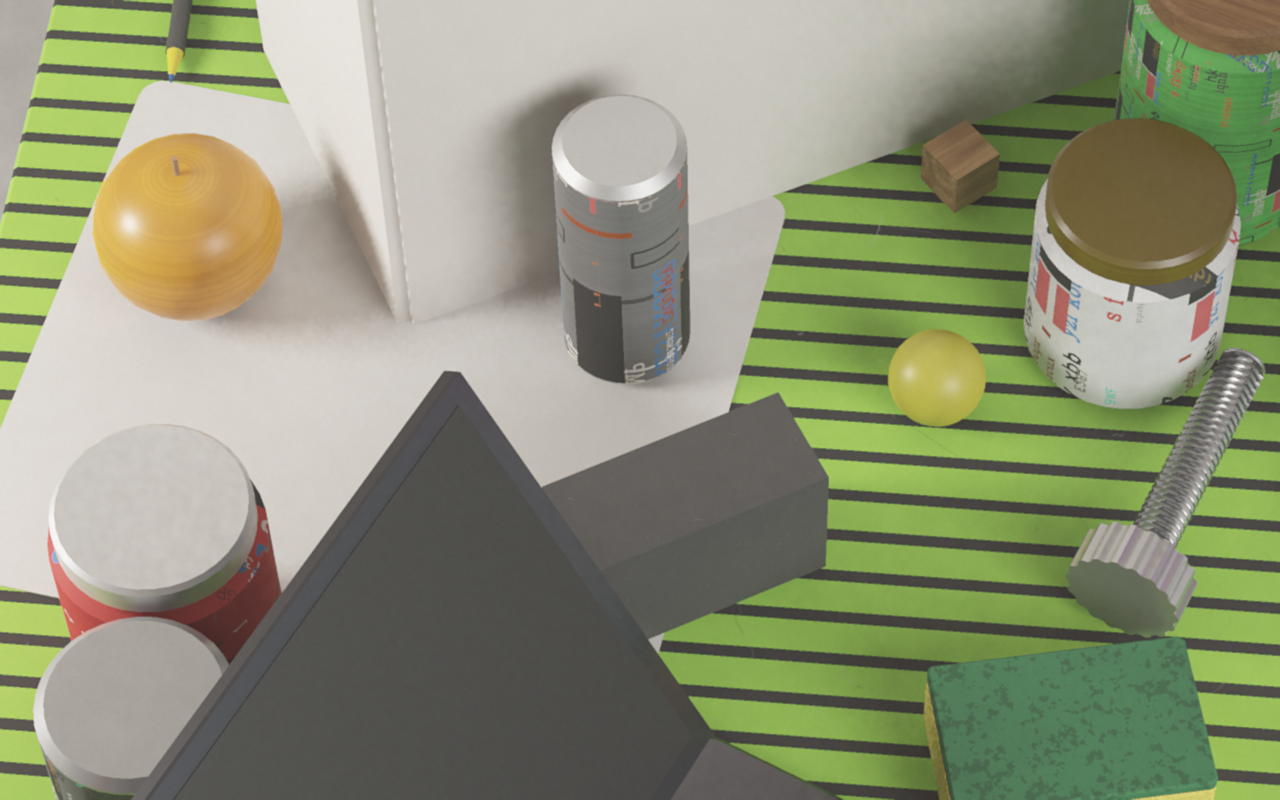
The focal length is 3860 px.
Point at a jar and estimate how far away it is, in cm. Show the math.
Position in the image: (1131, 263)
Endpoints: (1114, 407), (1150, 119)
Apparent size = √((1150 - 1114)² + (407 - 119)²) = 290 px
Actual size ≈ 12.1 cm
Depth = focal length × actual size / apparent size = 3860 × 12.1 / 290 = 161.1 cm
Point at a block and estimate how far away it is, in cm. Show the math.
Position in the image: (702, 515)
Endpoints: (595, 562), (823, 468)
Apparent size = √((823 - 595)² + (562 - 468)²) = 247 px
Actual size ≈ 9.7 cm
Depth = focal length × actual size / apparent size = 3860 × 9.7 / 247 = 151.6 cm
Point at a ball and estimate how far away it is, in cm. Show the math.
Position in the image: (937, 377)
Endpoints: (889, 377), (985, 377)
Apparent size = 985 - 889 = 96 px
Actual size ≈ 3.9 cm
Depth = focal length × actual size / apparent size = 3860 × 3.9 / 96 = 156.8 cm
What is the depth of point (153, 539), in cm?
143.1
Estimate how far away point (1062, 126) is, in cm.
167.9
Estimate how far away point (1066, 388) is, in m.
1.59
